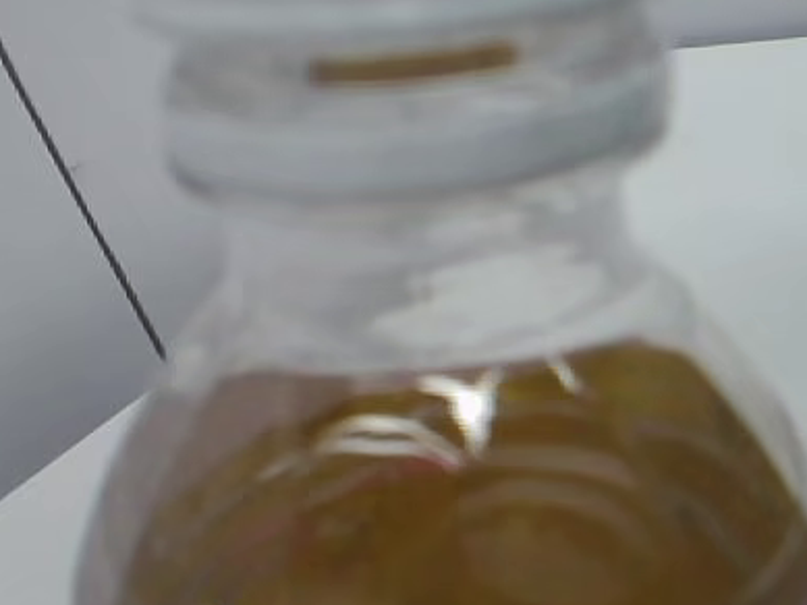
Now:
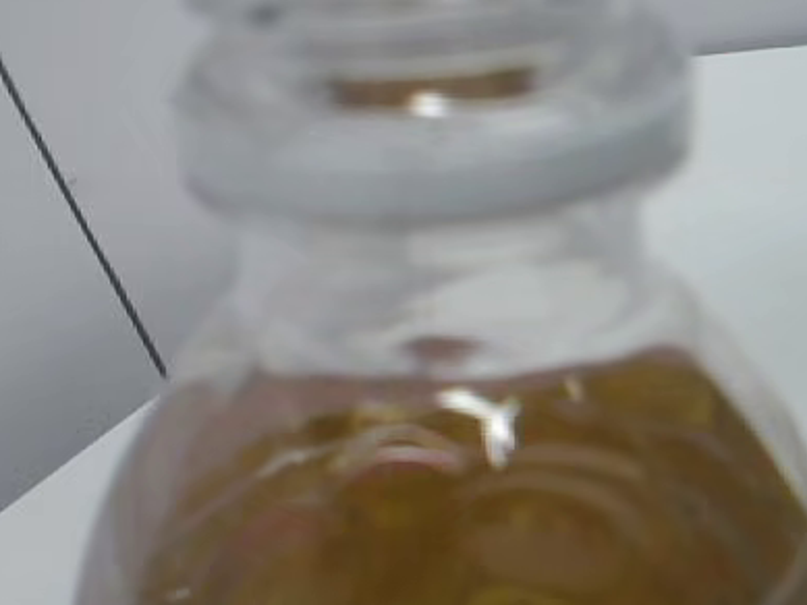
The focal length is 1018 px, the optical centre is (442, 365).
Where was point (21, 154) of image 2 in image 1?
[22, 139]
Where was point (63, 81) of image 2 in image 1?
[63, 66]
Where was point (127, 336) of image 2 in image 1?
[129, 322]
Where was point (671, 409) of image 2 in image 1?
[672, 399]
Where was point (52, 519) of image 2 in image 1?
[54, 505]
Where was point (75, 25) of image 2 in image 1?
[76, 9]
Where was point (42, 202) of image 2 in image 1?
[43, 187]
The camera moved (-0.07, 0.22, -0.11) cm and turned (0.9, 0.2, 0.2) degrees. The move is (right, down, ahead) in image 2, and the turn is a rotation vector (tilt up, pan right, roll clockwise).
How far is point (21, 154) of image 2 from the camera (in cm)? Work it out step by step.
Same point in image 1: (22, 139)
Lens distortion: small
Without the rotation = (22, 139) rotated by (-0.9, -0.2, -0.2) degrees = (18, 157)
Parallax in x = 18 - 21 = -3 px, too small to triangulate
Depth by eye ≈ 52.8 cm
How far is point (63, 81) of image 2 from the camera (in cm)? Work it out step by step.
Same point in image 1: (63, 66)
Lens distortion: small
Without the rotation = (63, 66) rotated by (-0.9, -0.2, -0.2) degrees = (60, 84)
Parallax in x = 60 - 63 = -3 px, too small to triangulate
Depth by eye ≈ 54.0 cm
